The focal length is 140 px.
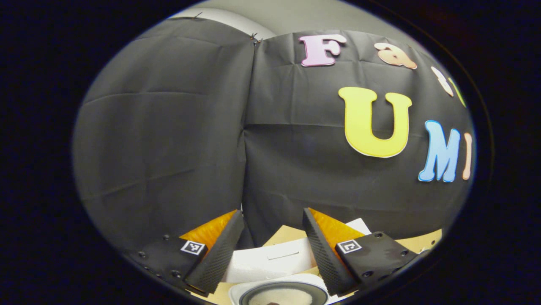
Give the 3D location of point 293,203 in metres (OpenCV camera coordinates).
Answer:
(0.126, 0.307, 0.694)

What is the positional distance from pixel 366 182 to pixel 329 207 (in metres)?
0.239

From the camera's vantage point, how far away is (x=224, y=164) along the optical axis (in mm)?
705

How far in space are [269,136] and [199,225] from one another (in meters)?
0.703

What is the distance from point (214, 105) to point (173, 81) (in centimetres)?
27.4

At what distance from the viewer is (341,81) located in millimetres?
507

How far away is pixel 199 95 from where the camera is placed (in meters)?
0.544

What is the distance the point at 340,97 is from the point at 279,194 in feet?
2.177

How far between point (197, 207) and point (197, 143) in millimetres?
384

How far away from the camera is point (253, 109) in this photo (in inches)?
29.32

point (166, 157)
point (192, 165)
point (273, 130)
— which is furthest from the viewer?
point (273, 130)

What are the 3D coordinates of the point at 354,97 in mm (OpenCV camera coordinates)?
(380, -295, 479)

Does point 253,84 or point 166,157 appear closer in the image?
point 166,157

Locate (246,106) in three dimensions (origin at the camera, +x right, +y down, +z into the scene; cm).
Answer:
(-15.1, -32.7, 77.0)

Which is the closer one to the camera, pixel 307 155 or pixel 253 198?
pixel 307 155

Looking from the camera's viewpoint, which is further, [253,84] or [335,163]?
[253,84]

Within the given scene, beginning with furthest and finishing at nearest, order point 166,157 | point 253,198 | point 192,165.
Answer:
point 253,198
point 192,165
point 166,157

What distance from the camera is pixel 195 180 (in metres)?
0.587

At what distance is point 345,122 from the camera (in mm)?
522

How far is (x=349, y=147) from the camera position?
0.524m

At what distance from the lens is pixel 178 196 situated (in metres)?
0.517

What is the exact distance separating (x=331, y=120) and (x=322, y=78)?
264mm

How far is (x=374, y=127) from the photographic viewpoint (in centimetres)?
46.0
